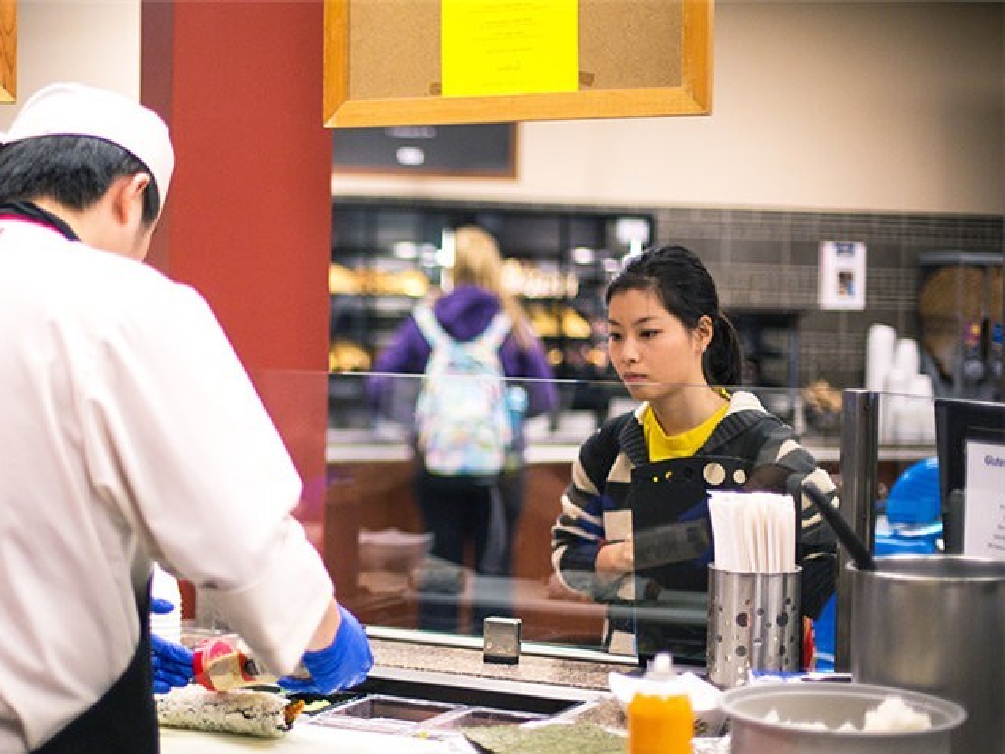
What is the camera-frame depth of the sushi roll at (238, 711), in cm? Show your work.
Edge pixels: (154, 697), (302, 712)
Actual size across the line of sight ≈ 21.4 cm
Size in the image = √((302 − 154)² + (712 − 697)²) = 149 px
Focal length ≈ 1540 px
Distance from the camera = focal length × actual size ÷ size in the image = 1540 × 21.4 ÷ 149 = 221.2 cm
